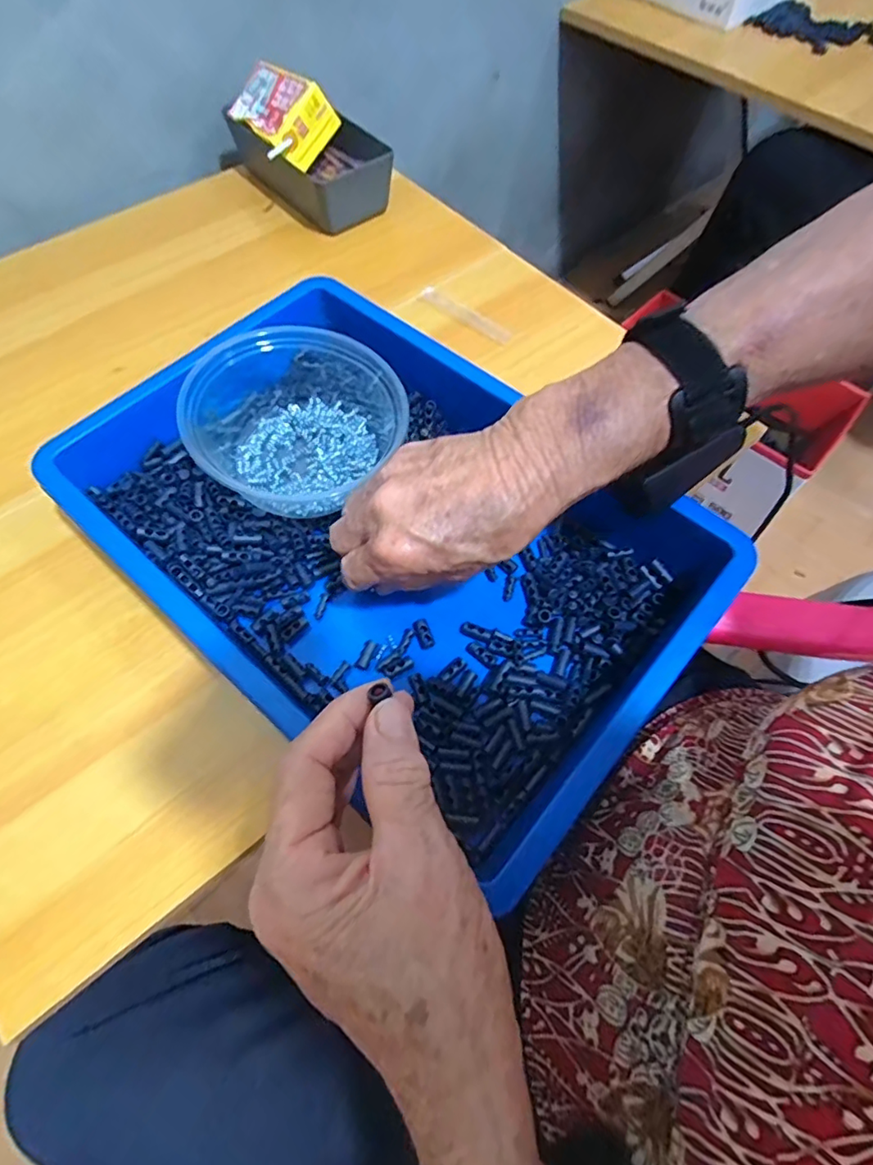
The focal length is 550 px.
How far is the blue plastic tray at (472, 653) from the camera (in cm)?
34.6
